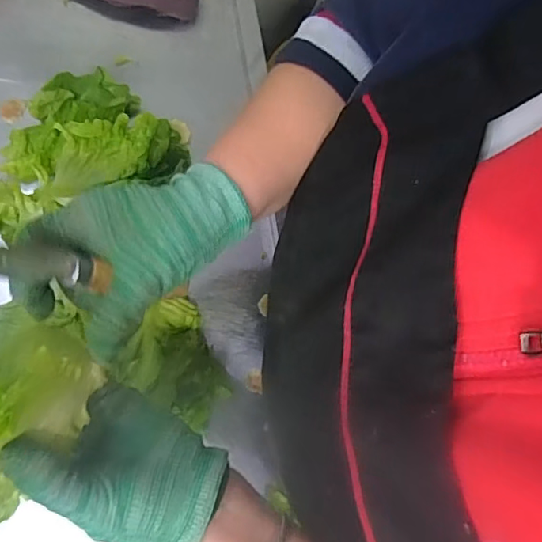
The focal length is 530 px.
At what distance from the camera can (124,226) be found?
0.27 meters

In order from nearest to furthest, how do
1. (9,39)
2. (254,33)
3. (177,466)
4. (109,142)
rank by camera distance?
(177,466) → (109,142) → (254,33) → (9,39)

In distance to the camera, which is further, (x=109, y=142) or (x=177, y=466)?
(x=109, y=142)

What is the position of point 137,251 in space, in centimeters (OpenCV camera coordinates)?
(-7.1, -1.1, 26.9)

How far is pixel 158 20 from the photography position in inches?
20.84

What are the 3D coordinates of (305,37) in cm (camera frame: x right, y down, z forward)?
(2.0, -14.8, 33.1)

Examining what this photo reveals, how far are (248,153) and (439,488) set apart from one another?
0.633 feet

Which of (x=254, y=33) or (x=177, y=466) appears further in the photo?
(x=254, y=33)

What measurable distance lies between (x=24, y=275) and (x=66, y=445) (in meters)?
0.09

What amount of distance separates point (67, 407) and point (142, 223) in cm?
10.4

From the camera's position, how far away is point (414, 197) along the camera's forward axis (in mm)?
252

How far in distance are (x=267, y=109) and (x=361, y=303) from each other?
0.13m

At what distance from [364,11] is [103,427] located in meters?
0.29

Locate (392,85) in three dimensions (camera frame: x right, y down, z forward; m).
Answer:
(0.056, -0.090, 0.261)

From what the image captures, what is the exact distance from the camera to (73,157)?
437mm

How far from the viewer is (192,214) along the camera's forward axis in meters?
0.28

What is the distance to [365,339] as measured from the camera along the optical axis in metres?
0.25

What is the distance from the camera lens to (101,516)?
0.26 m

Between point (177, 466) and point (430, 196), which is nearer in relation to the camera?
point (430, 196)

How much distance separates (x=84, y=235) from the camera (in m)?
0.27

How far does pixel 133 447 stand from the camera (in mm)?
296

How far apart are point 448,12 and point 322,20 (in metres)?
0.11

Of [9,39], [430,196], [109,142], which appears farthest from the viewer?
[9,39]
